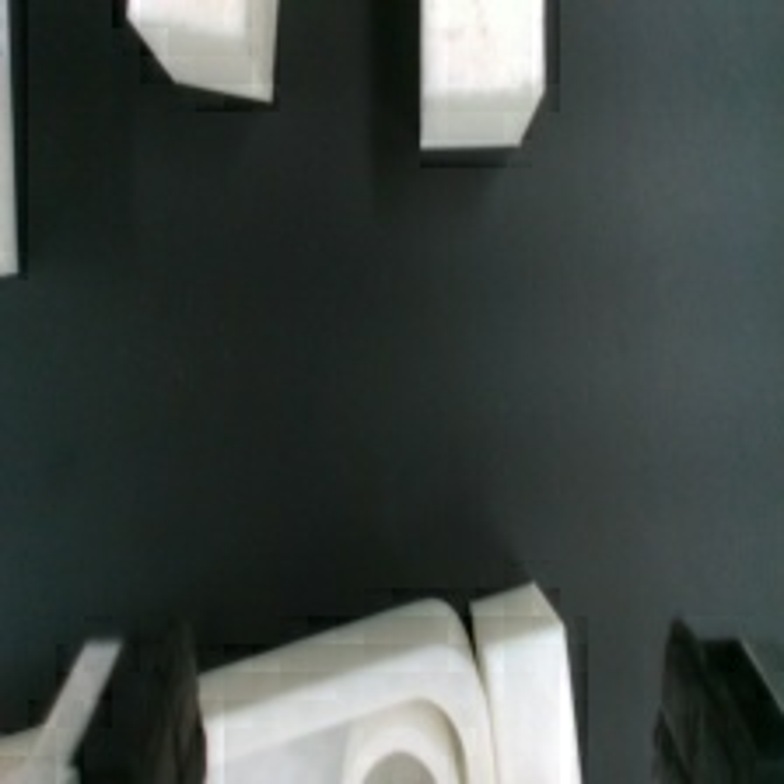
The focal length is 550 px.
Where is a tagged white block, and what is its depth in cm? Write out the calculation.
Pixel: (484, 61)
Endpoints: (421, 75), (544, 75)
Apparent size = 544 − 421 = 123 px
Real size ≈ 3.1 cm
Depth = focal length × real size ÷ apparent size = 550 × 3.1 ÷ 123 = 13.9 cm
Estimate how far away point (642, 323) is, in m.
0.170
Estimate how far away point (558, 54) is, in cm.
17.1
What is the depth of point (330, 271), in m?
0.171
